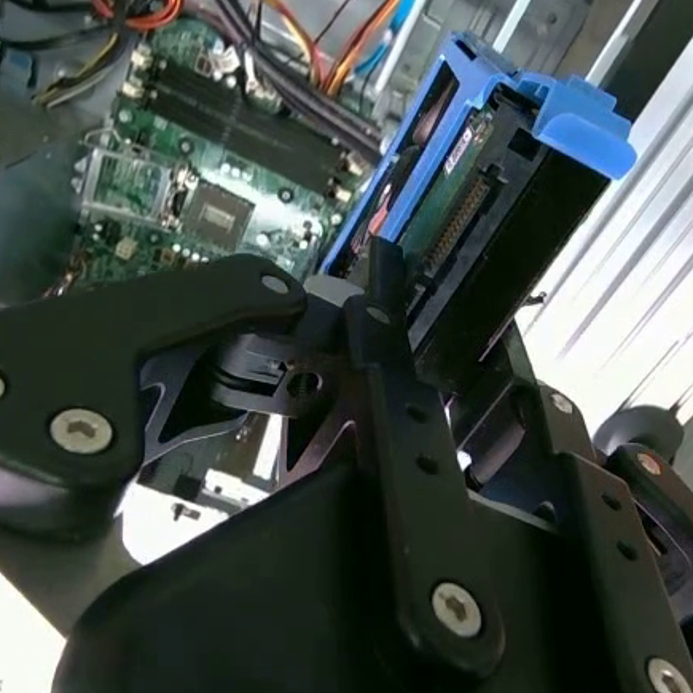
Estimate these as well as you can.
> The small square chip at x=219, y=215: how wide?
That'd be about 0.042 m.
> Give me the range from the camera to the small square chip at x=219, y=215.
0.454 m from the camera.
